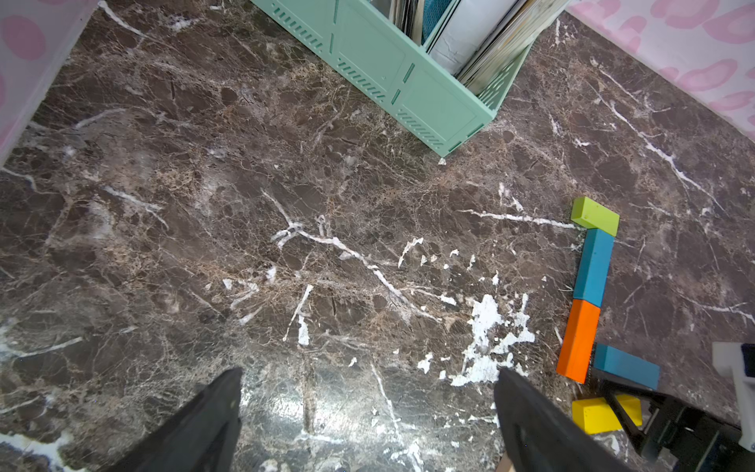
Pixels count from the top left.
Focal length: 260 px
How long is the teal body block located at [599, 241] in actual size? No need to be exact.
I'd guess 4 in.

Tell me if the teal body block located at [599, 241] would slide into a 0.66 in opening without touching the sides.
nope

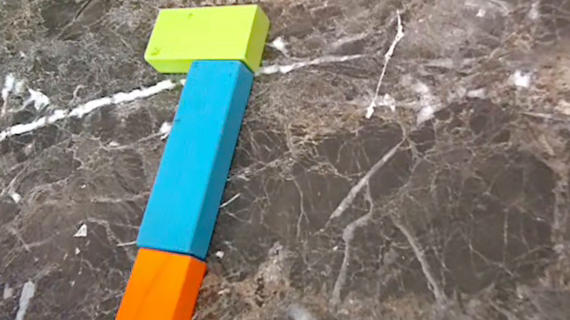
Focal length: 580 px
How long is the blue body block located at [177, 226] in actual size? No need to be exact.
I'd guess 4 in.

Tell me if the blue body block located at [177, 226] would slide into a 2 in opening without touching the sides.
yep

